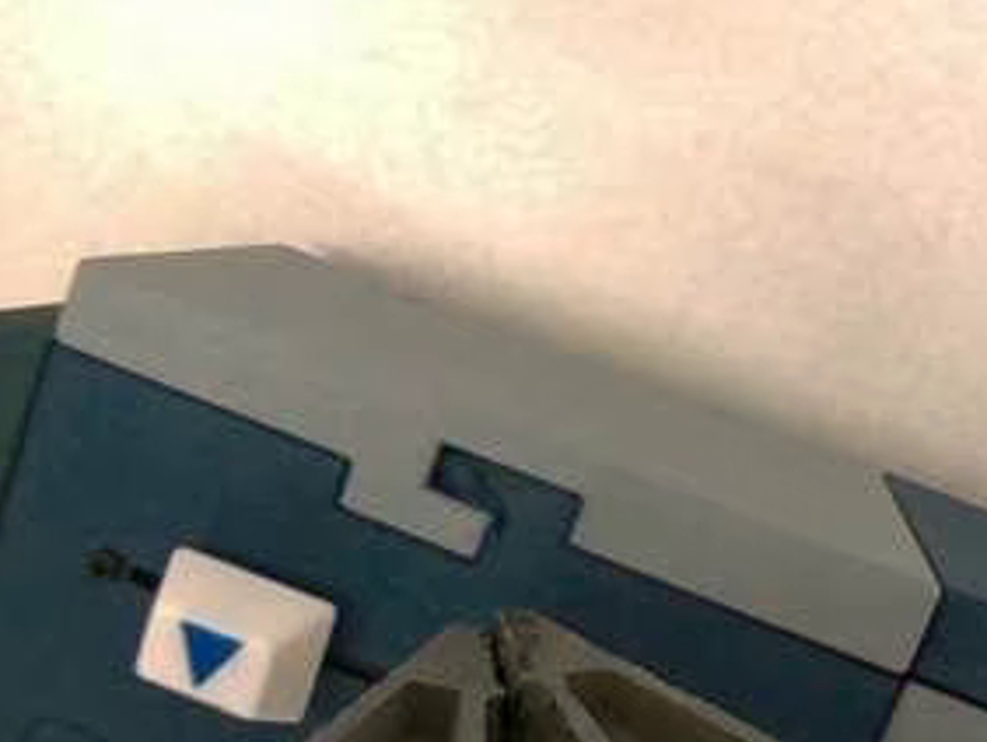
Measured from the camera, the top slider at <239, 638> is 158 millimetres away.
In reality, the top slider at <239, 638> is 19 millimetres wide.
